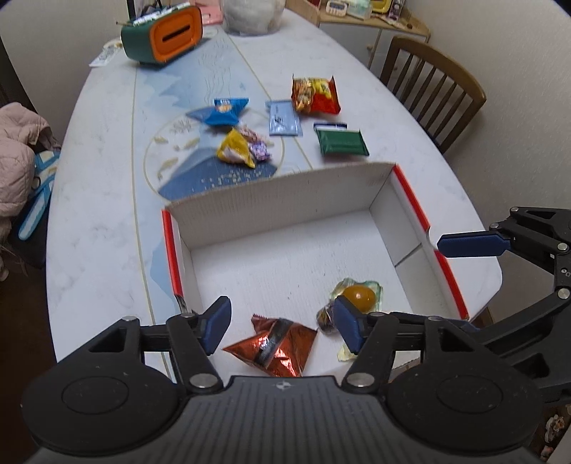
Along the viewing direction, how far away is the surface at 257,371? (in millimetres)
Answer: Roughly 290mm.
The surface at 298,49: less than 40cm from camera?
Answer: No.
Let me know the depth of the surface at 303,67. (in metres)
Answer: Roughly 0.578m.
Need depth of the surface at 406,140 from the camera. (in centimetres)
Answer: Roughly 48.6cm.
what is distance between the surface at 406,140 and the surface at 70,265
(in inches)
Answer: Roughly 26.0in.
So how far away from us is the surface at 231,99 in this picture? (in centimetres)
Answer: Roughly 45.7cm.
